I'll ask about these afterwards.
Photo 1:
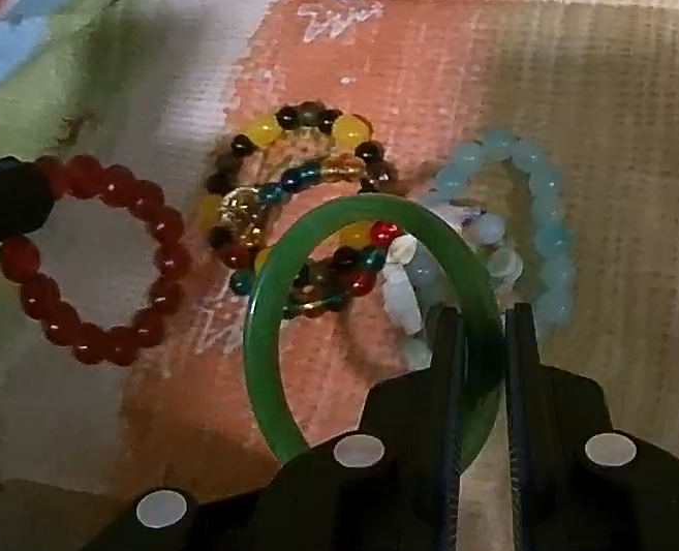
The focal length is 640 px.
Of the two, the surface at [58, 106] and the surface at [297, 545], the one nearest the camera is the surface at [297, 545].
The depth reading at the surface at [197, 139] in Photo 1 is 27.3 centimetres.
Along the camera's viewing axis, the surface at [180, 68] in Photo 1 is 29.4 centimetres out.
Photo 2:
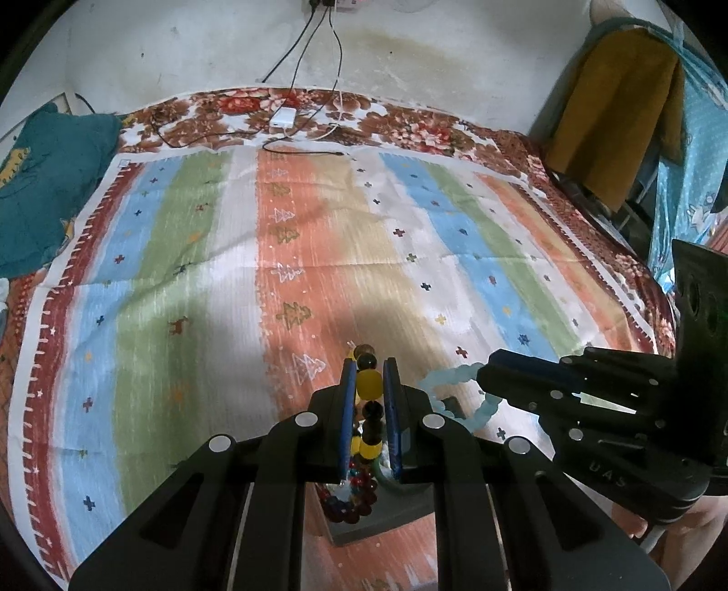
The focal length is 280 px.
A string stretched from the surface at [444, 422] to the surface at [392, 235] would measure 40.5 centimetres.
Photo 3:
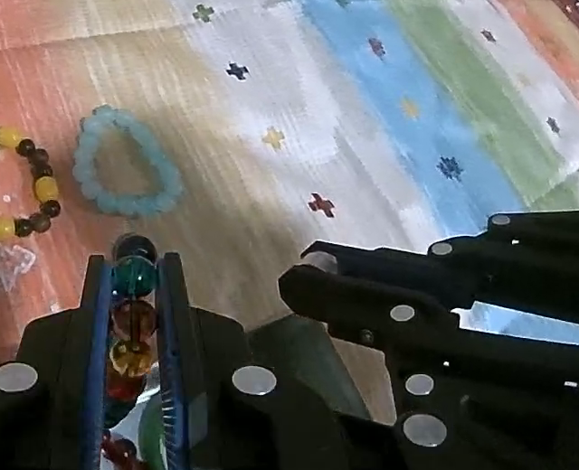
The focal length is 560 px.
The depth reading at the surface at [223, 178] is 32.5 centimetres.
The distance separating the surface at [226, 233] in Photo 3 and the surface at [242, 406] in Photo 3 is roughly 23.4 centimetres.
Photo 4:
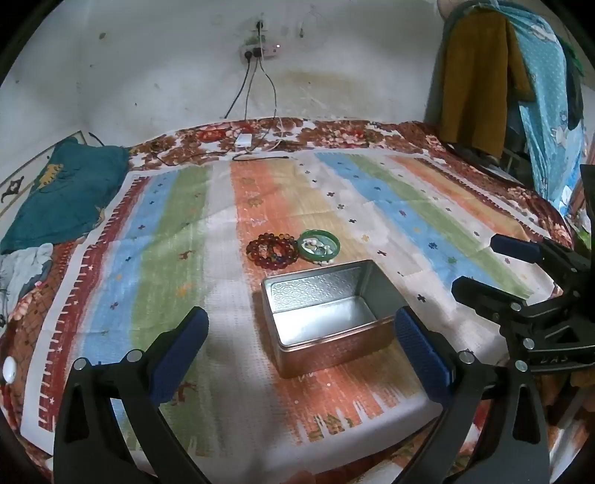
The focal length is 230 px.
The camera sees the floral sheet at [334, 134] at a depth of 97.5 centimetres.
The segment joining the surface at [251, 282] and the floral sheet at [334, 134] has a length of 89.8 centimetres.
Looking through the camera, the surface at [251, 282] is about 32.3 centimetres away.
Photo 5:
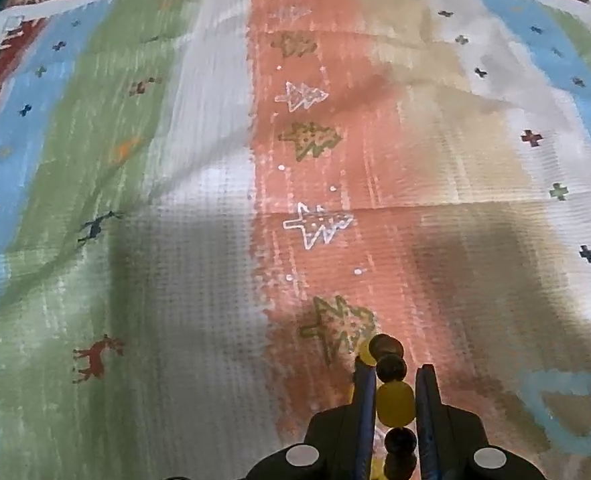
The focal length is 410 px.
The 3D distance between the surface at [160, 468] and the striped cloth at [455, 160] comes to 27.9 centimetres.
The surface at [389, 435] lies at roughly 10.8 centimetres from the camera.
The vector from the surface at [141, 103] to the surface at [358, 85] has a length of 18.4 centimetres.
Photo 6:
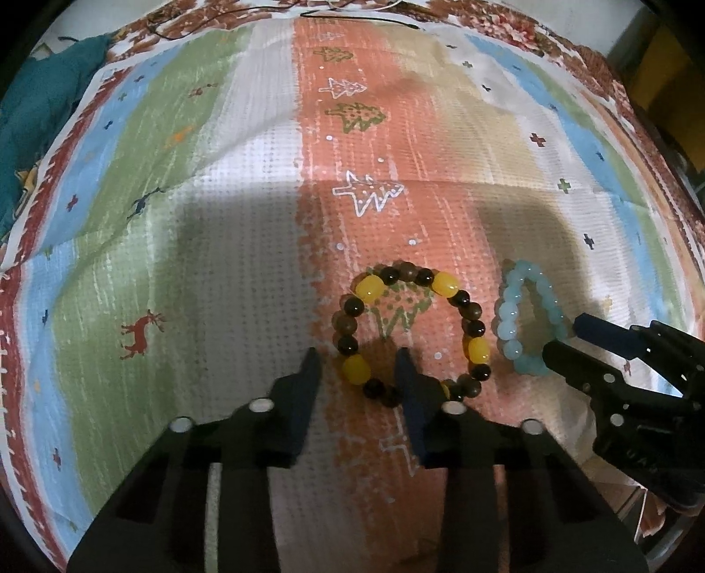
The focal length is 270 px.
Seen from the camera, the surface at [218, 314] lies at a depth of 12.1 centimetres.
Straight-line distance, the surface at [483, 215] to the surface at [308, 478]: 17.9 centimetres.
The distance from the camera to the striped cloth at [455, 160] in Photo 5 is 28.7 centimetres.
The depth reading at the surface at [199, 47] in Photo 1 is 29.3 centimetres.
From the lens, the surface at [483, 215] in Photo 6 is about 15.8 centimetres away.
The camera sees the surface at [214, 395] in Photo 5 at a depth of 19.8 centimetres.
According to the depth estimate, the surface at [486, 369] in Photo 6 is 12.4 centimetres from the camera.
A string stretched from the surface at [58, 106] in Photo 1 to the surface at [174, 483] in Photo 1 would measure 21.9 centimetres.
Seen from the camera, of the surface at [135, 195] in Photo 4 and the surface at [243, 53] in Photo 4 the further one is the surface at [243, 53] in Photo 4.
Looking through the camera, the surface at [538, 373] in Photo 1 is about 9.5 centimetres away.
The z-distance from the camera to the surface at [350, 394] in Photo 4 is 19.7 centimetres.
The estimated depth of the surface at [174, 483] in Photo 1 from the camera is 22.2 centimetres.
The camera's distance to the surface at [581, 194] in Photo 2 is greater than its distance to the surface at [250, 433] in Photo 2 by 73.1 centimetres.
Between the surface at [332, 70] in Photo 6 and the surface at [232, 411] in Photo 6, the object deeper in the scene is the surface at [332, 70] in Photo 6.
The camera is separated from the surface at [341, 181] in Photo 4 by 60.3 centimetres.
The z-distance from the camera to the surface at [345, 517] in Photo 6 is 9.5 centimetres.
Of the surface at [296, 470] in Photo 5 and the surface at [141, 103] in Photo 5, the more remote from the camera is the surface at [141, 103] in Photo 5.
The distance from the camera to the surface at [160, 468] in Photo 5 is 17.6 centimetres.
